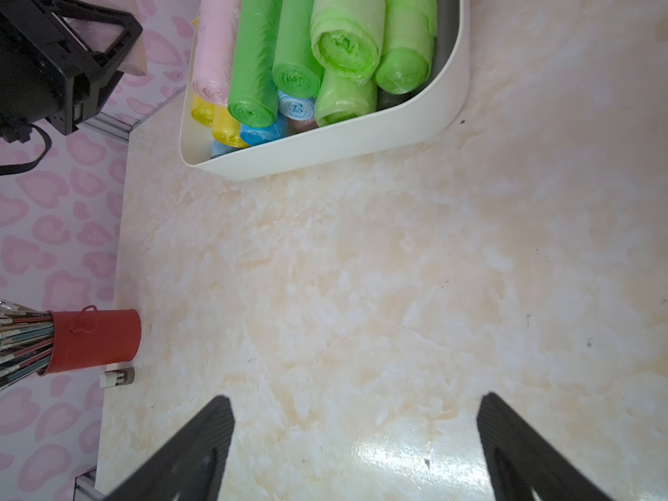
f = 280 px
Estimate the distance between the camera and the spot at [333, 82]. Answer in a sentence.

That's 233 mm.

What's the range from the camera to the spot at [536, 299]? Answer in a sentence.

That's 210 mm.

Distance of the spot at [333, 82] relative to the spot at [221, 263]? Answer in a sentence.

I get 303 mm.

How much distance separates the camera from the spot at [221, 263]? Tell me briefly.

437 mm from the camera.

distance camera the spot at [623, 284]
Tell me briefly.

Close to 183 mm.

